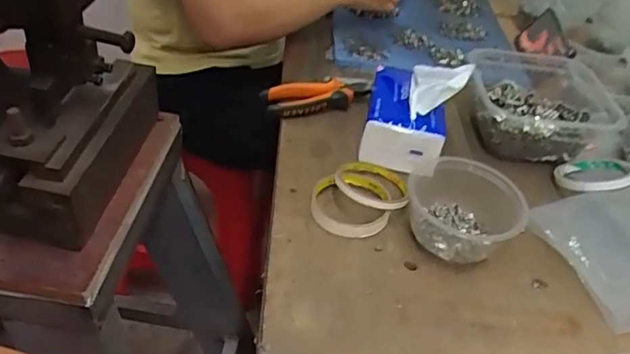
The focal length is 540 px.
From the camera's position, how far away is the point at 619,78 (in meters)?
0.853

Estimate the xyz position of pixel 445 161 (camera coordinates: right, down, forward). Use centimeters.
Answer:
(13.9, -1.6, 57.2)

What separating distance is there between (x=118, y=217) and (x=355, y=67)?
40.8 cm

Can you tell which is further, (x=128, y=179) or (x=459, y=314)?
(x=128, y=179)

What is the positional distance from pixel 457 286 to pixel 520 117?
0.794ft

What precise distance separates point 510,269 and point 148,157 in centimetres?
41.9

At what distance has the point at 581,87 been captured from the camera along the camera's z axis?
743 mm

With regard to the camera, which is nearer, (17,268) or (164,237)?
(17,268)

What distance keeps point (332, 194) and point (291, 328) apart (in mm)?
169

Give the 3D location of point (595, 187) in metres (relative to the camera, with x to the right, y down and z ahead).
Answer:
(0.316, 0.012, 0.605)

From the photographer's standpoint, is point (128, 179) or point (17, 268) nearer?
point (17, 268)

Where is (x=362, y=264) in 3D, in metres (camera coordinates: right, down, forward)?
(0.046, 0.084, 0.514)

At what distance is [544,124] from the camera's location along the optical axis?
0.625m

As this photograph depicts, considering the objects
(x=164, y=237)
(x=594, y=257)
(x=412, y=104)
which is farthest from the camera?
(x=164, y=237)

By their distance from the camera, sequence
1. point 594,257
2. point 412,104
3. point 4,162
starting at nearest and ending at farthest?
point 4,162, point 594,257, point 412,104

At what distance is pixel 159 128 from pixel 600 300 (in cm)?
53.2

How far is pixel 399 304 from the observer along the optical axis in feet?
1.593

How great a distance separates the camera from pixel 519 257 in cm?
54.1

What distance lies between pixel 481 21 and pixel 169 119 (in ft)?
1.922

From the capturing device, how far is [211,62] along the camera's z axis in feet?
2.981

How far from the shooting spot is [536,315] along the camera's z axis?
498 mm

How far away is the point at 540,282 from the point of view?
1.729 ft

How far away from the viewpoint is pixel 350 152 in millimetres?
622
